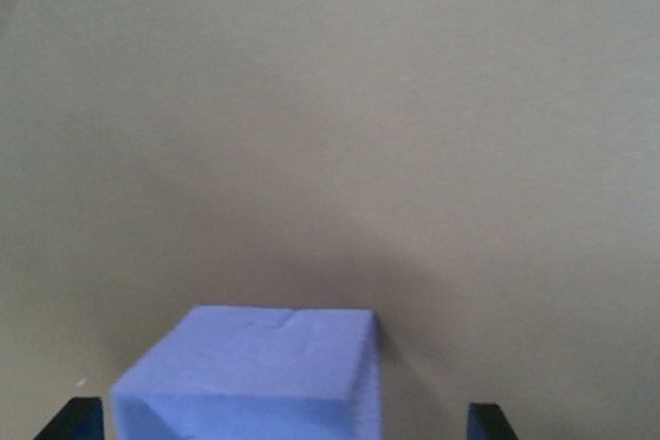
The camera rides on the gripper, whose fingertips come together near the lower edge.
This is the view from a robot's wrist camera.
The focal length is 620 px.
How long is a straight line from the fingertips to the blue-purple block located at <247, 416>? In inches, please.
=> Estimated at 1.0 inches.
